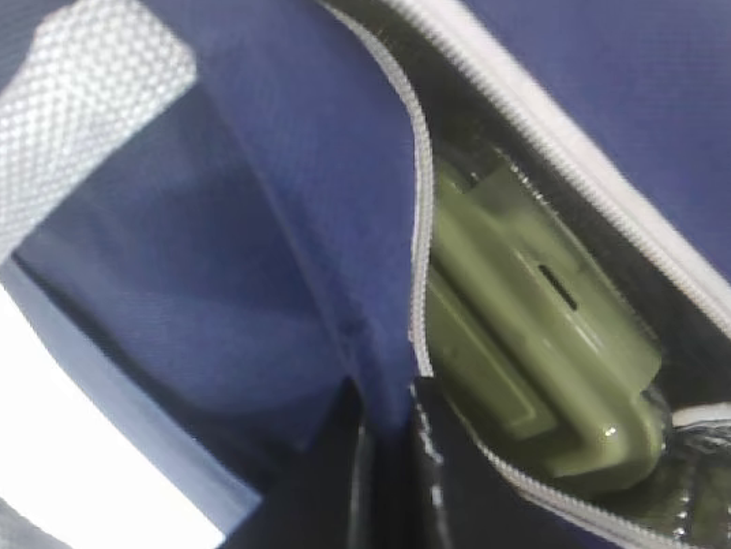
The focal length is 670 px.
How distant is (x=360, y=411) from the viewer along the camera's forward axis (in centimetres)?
11.1

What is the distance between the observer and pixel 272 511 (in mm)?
84

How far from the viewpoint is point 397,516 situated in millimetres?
100

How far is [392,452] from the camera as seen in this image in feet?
0.34

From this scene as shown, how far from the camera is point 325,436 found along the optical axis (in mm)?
107

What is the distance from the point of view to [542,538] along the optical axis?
7.7 cm

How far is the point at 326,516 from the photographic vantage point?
0.08 m
